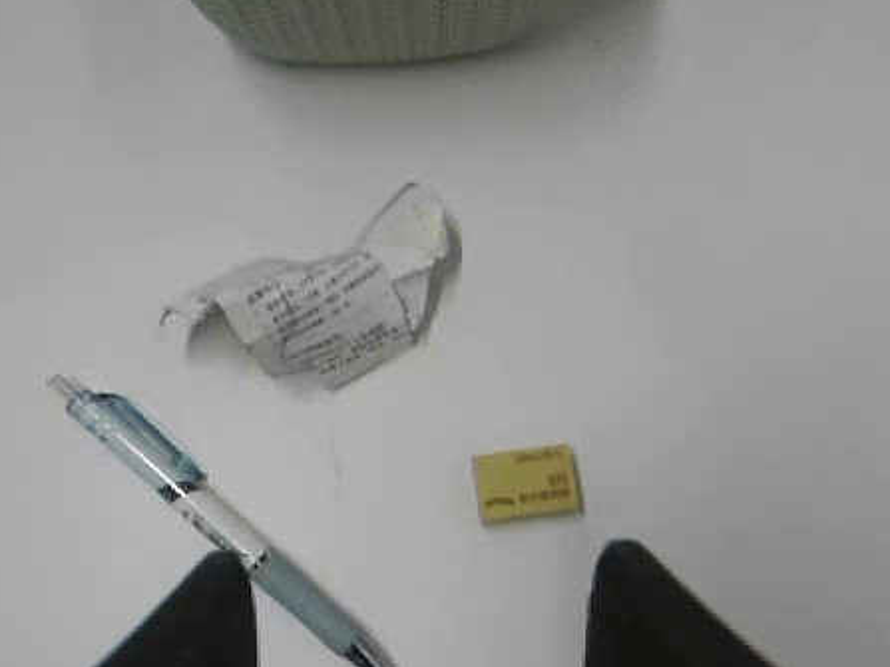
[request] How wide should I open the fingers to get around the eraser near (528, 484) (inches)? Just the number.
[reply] 1.3
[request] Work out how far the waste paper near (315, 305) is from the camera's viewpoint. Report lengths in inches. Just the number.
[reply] 11.6
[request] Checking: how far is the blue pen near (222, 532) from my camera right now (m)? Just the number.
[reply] 0.310
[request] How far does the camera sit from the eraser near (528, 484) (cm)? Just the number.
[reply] 30.8
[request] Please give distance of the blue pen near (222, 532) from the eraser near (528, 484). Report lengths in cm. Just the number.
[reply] 9.8
